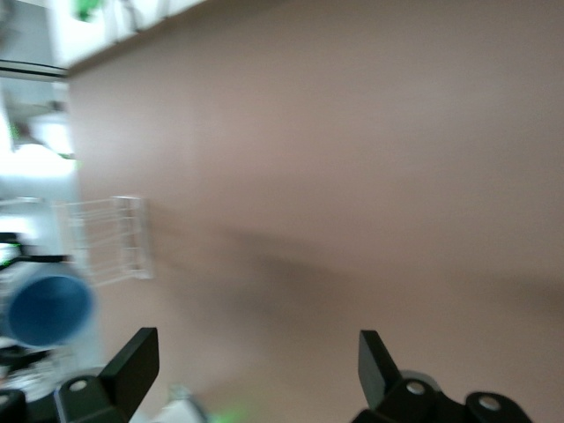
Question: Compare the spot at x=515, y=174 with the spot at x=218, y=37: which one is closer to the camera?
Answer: The spot at x=515, y=174 sits closer.

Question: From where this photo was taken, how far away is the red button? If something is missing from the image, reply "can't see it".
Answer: can't see it

